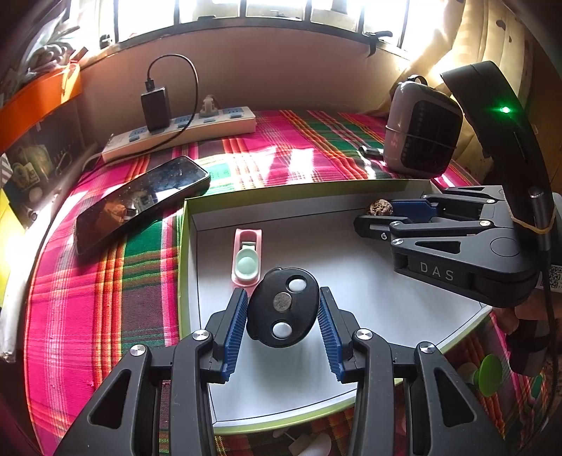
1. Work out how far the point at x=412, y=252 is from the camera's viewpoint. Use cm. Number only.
9.4
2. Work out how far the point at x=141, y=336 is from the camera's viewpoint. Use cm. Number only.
11.1
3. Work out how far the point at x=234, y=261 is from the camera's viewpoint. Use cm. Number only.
13.0
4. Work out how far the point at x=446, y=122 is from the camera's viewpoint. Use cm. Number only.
18.6
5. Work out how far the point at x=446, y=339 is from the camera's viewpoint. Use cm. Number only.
11.7
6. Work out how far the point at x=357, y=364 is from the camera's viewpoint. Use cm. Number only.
6.5
